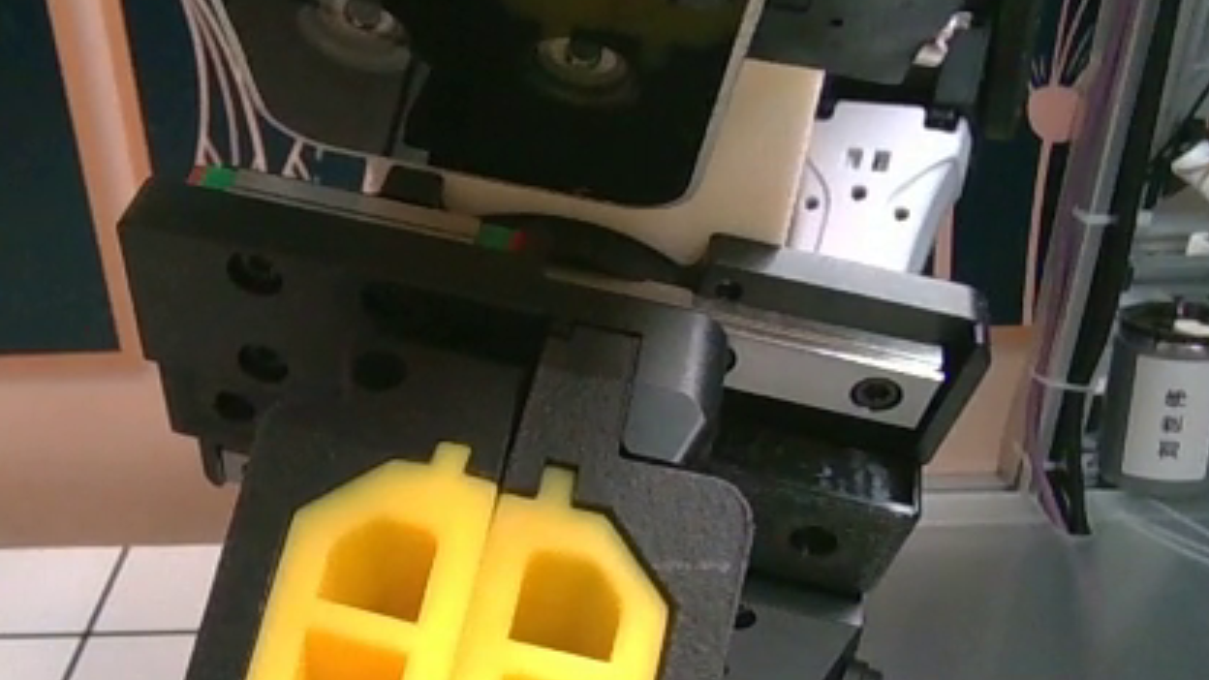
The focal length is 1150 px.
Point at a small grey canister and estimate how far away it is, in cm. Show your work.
Position in the image: (1181, 370)
Endpoints: (1154, 496), (1195, 302)
Size in pixels = √((1195 - 1154)² + (496 - 302)²) = 198 px
Physical size ≈ 12.8 cm
Distance = focal length × physical size / size in pixels = 1150 × 12.8 / 198 = 74.3 cm
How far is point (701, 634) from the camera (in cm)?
11.3
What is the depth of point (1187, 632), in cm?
63.6
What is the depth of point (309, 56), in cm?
10.4
